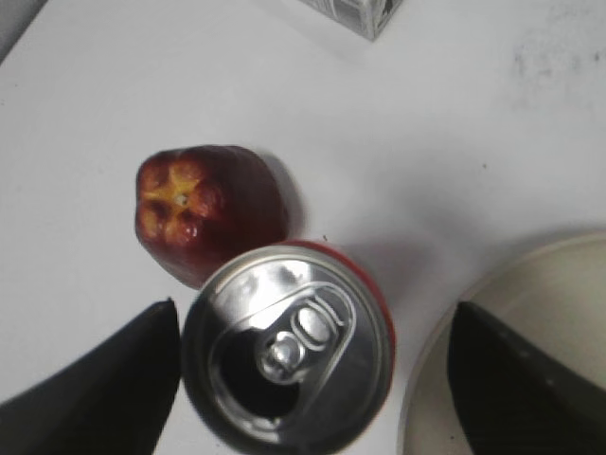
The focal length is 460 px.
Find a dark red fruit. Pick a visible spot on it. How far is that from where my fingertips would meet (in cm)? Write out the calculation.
Where the fingertips would meet: at (314, 340), depth: about 12.0 cm
Dark red fruit: at (208, 212), depth: about 19.0 cm
Forward = object depth - fingertip depth = 19.0 - 12.0 = 7.0 cm
Right of the fingertips: about -4.2 cm
Down from the fingertips: about -3.3 cm
Distance = sqrt(forward^2 + right^2 + down^2) = sqrt(7.0^2 + (-4.2)^2 + (-3.3)^2) = 8.8 cm
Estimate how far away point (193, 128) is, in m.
0.26
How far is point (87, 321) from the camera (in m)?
0.26
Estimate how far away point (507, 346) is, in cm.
9.3
